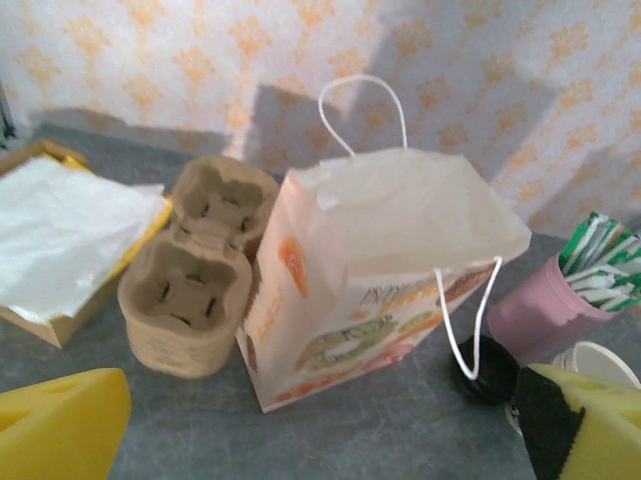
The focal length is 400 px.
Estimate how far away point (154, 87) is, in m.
0.590
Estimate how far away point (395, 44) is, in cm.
55.1
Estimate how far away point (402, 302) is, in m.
0.314
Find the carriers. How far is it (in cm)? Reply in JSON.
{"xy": [195, 270], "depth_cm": 39.5}
